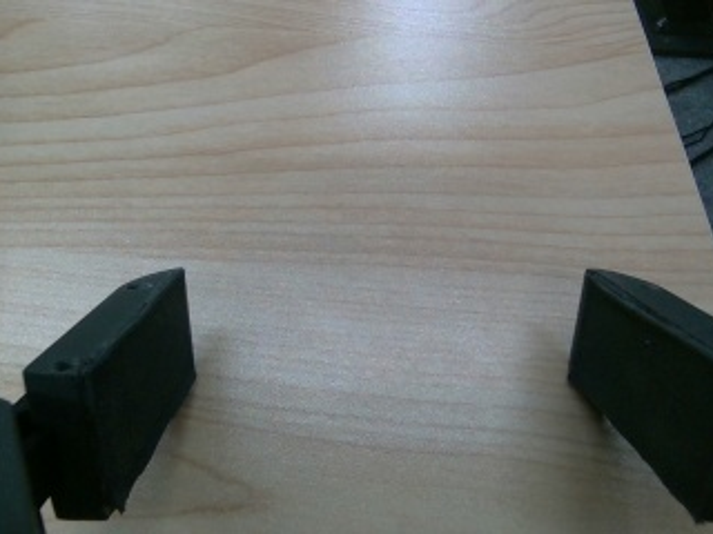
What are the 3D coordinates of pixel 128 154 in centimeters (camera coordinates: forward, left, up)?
(12.9, 6.2, 3.0)

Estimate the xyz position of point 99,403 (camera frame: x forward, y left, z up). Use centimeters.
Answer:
(6.0, 3.3, -1.7)

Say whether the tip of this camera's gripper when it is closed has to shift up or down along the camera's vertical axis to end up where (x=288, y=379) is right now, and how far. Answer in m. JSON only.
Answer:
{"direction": "down", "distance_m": 0.017}

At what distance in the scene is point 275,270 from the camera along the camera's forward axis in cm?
11.3

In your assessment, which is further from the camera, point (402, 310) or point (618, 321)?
point (402, 310)

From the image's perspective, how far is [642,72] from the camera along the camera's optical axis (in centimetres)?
14.8

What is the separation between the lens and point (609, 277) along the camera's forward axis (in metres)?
0.082

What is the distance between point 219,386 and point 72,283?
0.044 metres

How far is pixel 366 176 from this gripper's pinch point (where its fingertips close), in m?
0.033

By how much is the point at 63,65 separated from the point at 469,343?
14.4 cm

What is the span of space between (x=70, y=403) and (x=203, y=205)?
70 millimetres

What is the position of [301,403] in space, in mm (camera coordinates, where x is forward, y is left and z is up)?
(98, 11, -28)

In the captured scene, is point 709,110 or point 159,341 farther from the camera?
point 709,110

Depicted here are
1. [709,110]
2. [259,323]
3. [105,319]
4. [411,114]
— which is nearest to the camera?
[105,319]

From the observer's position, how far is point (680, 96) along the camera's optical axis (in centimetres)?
107.4

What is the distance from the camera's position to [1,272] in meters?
0.111

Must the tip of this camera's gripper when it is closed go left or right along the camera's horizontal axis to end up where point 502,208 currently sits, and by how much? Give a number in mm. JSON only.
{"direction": "right", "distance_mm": 31}

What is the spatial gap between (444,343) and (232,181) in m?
0.067

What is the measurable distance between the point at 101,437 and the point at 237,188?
0.249ft

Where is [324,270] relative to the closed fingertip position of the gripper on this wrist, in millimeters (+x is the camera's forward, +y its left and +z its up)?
(1, 13, 6)

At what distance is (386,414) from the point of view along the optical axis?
9.8 cm

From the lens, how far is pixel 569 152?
0.132 m

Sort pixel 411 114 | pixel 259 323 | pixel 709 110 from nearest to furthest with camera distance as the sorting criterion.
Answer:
pixel 259 323, pixel 411 114, pixel 709 110

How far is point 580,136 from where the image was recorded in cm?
13.5

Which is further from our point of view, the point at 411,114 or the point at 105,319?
the point at 411,114

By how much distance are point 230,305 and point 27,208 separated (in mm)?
61

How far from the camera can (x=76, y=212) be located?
0.392ft
